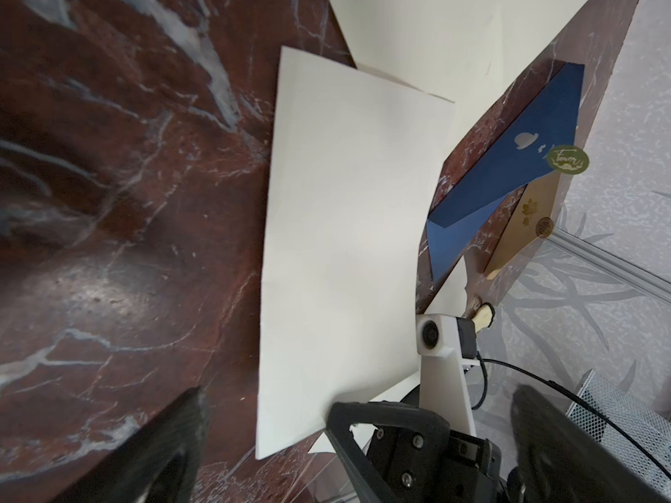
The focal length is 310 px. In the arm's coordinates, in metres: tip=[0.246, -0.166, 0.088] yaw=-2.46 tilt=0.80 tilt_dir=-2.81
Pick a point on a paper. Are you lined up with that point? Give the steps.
Paper: pixel (355, 169)
Where the gripper would land, going straight down: (239, 264)
Offset right in the image ≈ 0.068 m
Offset up in the image ≈ 0.019 m
Image right, in the arm's axes = (cos(yaw), sin(yaw)) = (cos(-2.46), sin(-2.46)) = (-0.777, -0.630)
Image up, in the arm's axes = (-sin(yaw), cos(yaw)) = (0.630, -0.777)
Move = offset right × image right + offset up × image up = 0.068 × (-0.777, -0.630) + 0.019 × (0.630, -0.777) = (-0.041, -0.058) m
New position = tip + move = (0.246, -0.166) + (-0.041, -0.058) = (0.205, -0.224) m
Distance to move = √((-0.041)² + (-0.058)²) = 0.071 m
Lined up (within 0.02 m)? 0.071 ≥ 0.02, so no
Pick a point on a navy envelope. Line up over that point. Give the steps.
Navy envelope: pixel (512, 163)
Where the gripper would land, going straight down: (239, 264)
Offset right in the image ≈ 0.222 m
Offset up in the image ≈ -0.028 m (measured in the arm's xy plane; from this camera angle, the point appears above the landing spot)
Image right, in the arm's axes = (cos(yaw), sin(yaw)) = (cos(-2.46), sin(-2.46)) = (-0.777, -0.630)
Image up, in the arm's axes = (-sin(yaw), cos(yaw)) = (0.630, -0.777)
Move = offset right × image right + offset up × image up = 0.222 × (-0.777, -0.630) + (-0.028) × (0.630, -0.777) = (-0.190, -0.118) m
New position = tip + move = (0.246, -0.166) + (-0.190, -0.118) = (0.056, -0.284) m
Distance to move = √((-0.190)² + (-0.118)²) = 0.224 m
Lined up already (within 0.02 m)? 0.224 ≥ 0.02, so no
